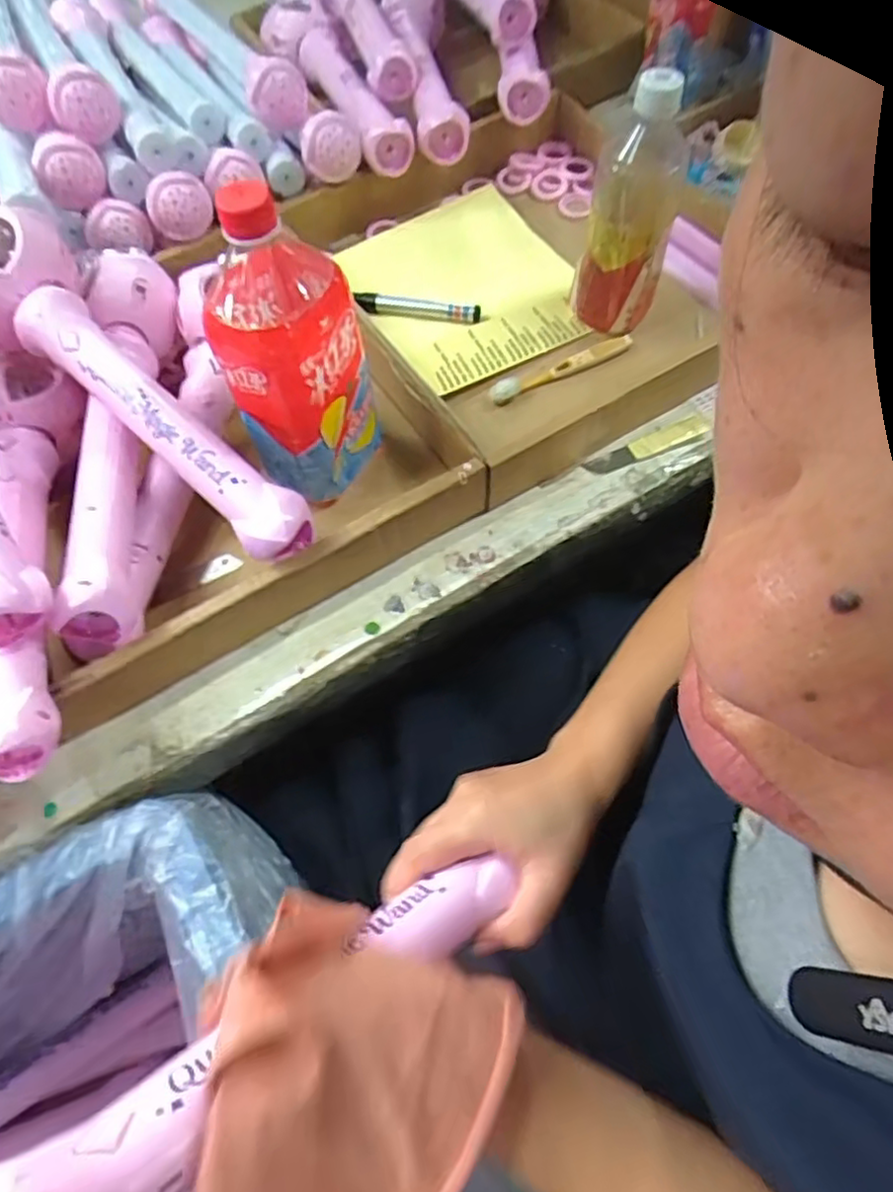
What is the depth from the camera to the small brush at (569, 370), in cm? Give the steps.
Opposite edges: (489, 398), (631, 338)
Actual size parallel to the image plane ≈ 13.4 cm
Size in the image = √((631 - 489)² + (398 - 338)²) = 154 px
Focal length ≈ 670 px
Depth = focal length · actual size / size in the image = 670 · 13.4 / 154 = 58.3 cm
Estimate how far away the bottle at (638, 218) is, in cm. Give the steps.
Opposite edges: (668, 67), (601, 333)
Actual size parallel to the image plane ≈ 21.6 cm
Size in the image = √((668 - 601)² + (333 - 67)²) = 274 px
Depth = focal length · actual size / size in the image = 670 · 21.6 / 274 = 52.8 cm
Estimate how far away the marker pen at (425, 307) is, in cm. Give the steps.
Opposite edges: (355, 302), (481, 316)
Actual size parallel to the image plane ≈ 11.8 cm
Size in the image = √((481 - 355)² + (316 - 302)²) = 127 px
Depth = focal length · actual size / size in the image = 670 · 11.8 / 127 = 62.3 cm
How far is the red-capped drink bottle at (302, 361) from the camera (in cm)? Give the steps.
Opposite edges: (221, 185), (351, 485)
Actual size parallel to the image plane ≈ 22.1 cm
Size in the image = √((351 - 221)² + (485 - 185)²) = 327 px
Depth = focal length · actual size / size in the image = 670 · 22.1 / 327 = 45.3 cm
